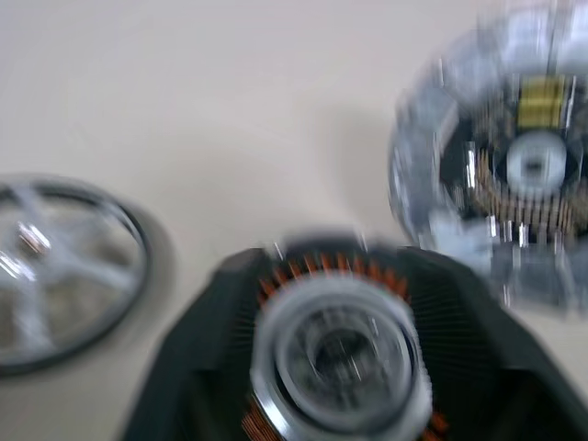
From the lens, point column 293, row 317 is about 12.3 cm away.
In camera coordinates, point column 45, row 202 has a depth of 15.1 cm.
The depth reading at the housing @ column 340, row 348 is 11.7 cm.
